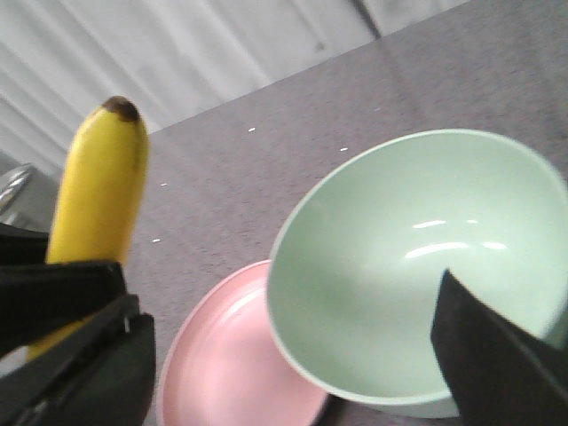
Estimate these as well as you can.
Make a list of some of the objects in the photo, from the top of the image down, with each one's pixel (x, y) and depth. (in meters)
- light green bowl: [358, 266], 0.368 m
- pink plate: [224, 366], 0.424 m

